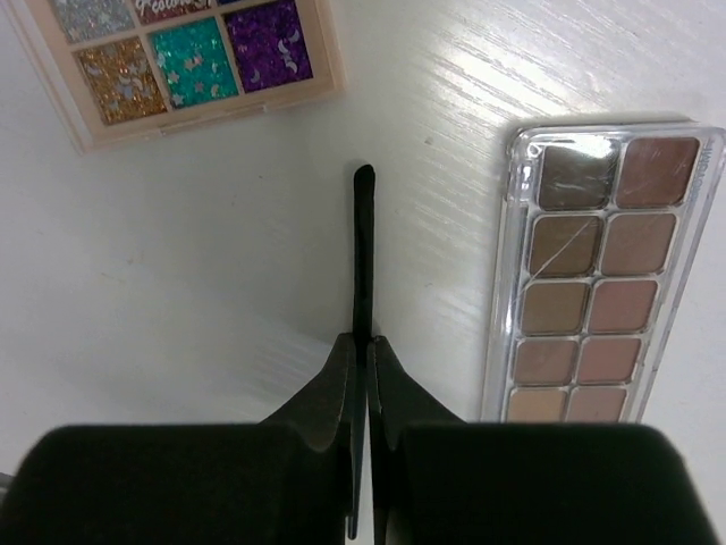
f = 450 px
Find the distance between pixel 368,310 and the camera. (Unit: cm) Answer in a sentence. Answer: In this image, the depth of pixel 368,310 is roughly 14.1 cm.
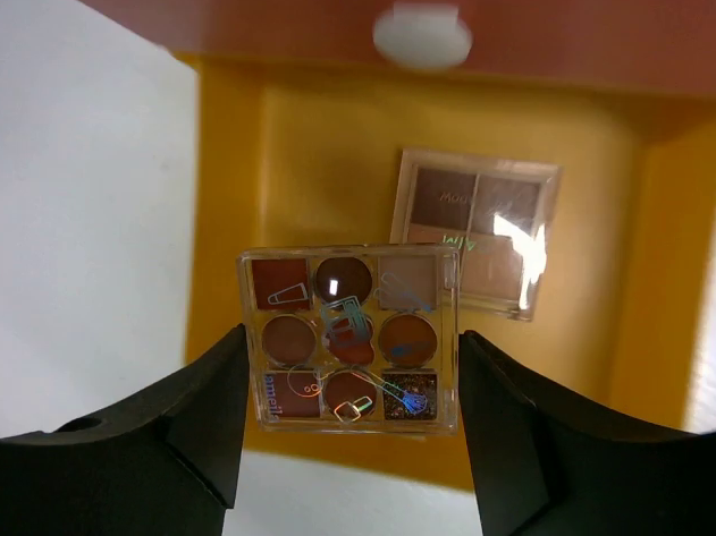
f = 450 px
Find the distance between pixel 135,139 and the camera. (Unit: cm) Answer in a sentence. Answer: In this image, the depth of pixel 135,139 is roughly 23.6 cm.
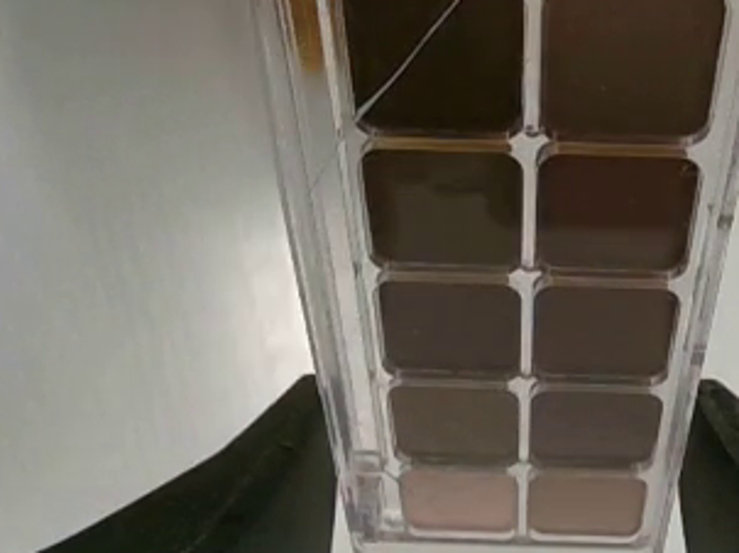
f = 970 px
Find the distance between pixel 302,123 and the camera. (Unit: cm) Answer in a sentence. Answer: In this image, the depth of pixel 302,123 is roughly 11.3 cm.
